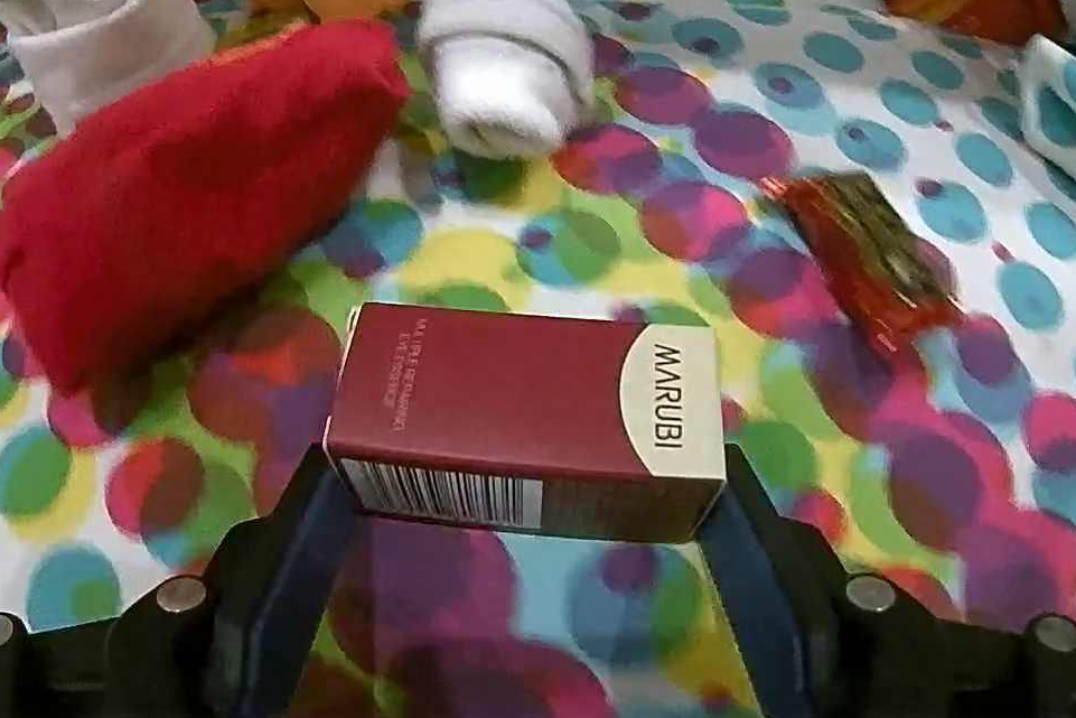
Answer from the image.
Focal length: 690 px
> Which edge of the photo, right or left, is the red snack wrapper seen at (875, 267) farther from?
Left.
> If this photo were rotated 180 degrees, would the red snack wrapper end up right of centre?
No.
